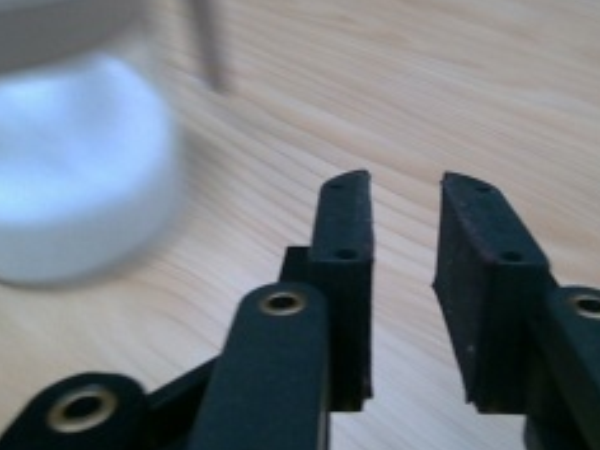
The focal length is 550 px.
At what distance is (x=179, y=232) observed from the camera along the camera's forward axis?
0.203 meters

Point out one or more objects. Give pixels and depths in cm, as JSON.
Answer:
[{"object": "jar", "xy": [39, 138], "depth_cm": 15.9}]

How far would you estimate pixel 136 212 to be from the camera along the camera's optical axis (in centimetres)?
18.2

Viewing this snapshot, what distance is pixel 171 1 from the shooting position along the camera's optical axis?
0.354 metres

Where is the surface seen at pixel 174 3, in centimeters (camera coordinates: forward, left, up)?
(35.2, 7.8, 14.0)

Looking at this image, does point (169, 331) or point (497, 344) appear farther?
point (169, 331)

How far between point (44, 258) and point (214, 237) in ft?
0.175

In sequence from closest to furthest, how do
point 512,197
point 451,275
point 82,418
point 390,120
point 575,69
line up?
1. point 82,418
2. point 451,275
3. point 512,197
4. point 390,120
5. point 575,69

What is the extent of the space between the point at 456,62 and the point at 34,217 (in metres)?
0.228

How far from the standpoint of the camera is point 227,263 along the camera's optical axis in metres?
0.193

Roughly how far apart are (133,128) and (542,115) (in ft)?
0.629

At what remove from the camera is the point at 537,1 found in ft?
1.202

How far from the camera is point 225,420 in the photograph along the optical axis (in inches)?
2.18

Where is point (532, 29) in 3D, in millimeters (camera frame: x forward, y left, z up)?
(331, -147, 124)

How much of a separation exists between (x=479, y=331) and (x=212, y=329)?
0.110 meters

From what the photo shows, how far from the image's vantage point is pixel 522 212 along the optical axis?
208 mm

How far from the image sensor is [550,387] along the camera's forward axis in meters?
0.070

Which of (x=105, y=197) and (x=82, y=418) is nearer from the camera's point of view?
(x=82, y=418)
